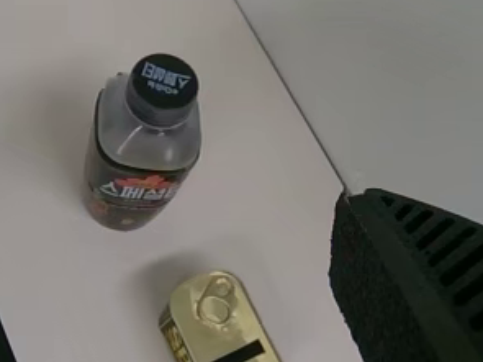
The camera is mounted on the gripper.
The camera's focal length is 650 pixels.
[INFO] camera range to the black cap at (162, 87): 36.0 centimetres.
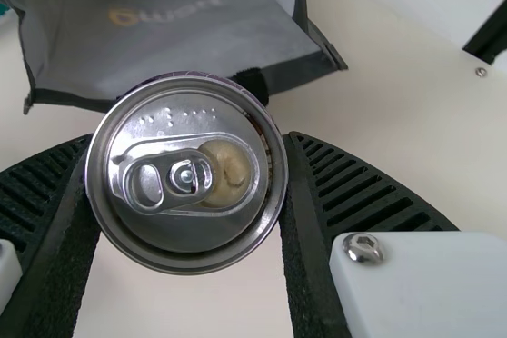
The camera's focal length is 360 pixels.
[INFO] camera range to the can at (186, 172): 9.3 centimetres.
